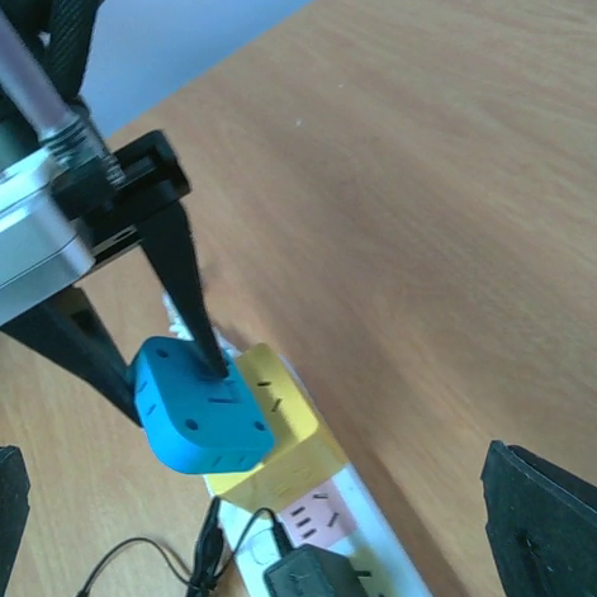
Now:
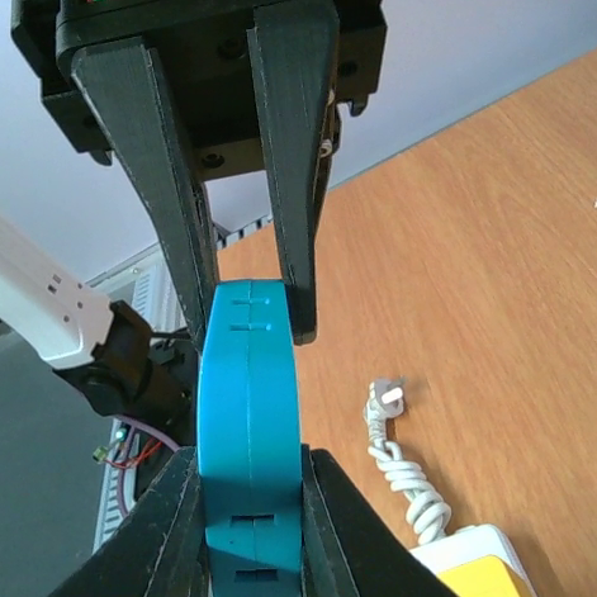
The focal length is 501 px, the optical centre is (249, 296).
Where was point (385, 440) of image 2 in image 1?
hidden
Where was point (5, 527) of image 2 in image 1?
out of view
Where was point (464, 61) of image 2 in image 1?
[188, 30]
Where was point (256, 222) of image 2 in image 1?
hidden
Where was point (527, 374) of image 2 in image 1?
[261, 257]
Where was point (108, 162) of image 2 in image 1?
out of view
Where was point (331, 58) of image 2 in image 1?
moved
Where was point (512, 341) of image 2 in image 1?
[247, 236]
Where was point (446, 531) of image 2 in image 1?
hidden
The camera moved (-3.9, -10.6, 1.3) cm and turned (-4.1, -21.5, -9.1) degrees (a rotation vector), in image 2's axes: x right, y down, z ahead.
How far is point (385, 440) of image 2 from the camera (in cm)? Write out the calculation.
Match in image 1: hidden, so can't triangulate
Estimated depth ~ 39.7 cm
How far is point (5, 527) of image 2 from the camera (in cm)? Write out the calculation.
Match in image 1: out of view, so can't triangulate
Estimated depth ~ 59.1 cm
